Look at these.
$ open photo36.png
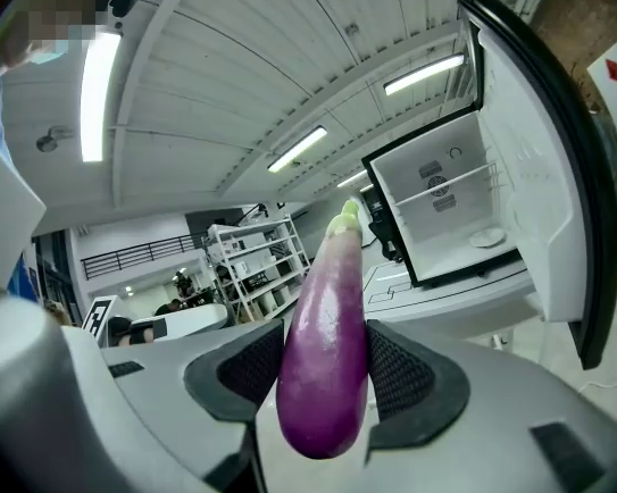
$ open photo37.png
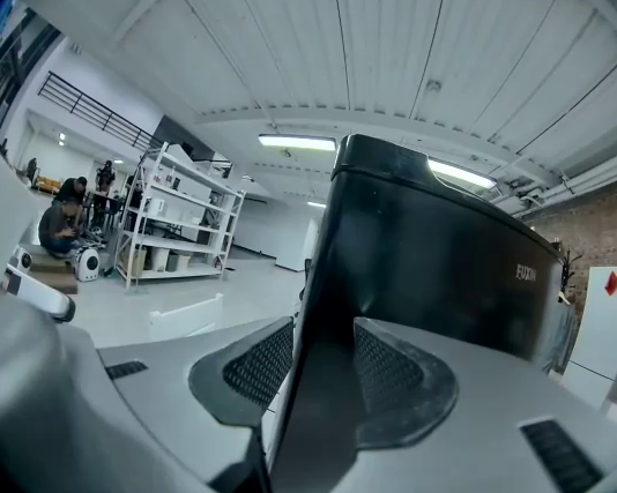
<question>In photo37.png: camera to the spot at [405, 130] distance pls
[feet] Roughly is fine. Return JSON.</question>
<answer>{"value_ft": 5}</answer>
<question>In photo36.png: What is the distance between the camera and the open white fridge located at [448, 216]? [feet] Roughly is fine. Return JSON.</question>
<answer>{"value_ft": 2}</answer>
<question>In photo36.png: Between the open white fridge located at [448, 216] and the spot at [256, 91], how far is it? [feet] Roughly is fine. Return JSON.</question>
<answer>{"value_ft": 7}</answer>
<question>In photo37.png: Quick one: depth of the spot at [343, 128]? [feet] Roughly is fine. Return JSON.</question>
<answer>{"value_ft": 7}</answer>
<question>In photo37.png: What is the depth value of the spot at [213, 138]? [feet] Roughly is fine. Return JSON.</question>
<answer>{"value_ft": 10}</answer>
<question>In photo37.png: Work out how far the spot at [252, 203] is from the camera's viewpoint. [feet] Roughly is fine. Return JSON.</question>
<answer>{"value_ft": 19}</answer>
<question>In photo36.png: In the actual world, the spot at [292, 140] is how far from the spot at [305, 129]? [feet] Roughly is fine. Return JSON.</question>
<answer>{"value_ft": 1}</answer>
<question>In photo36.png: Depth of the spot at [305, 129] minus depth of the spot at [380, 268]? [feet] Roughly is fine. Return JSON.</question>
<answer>{"value_ft": 5}</answer>
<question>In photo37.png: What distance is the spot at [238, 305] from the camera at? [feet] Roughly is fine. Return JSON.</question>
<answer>{"value_ft": 9}</answer>
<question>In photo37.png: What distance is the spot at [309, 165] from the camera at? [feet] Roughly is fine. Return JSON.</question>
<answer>{"value_ft": 12}</answer>
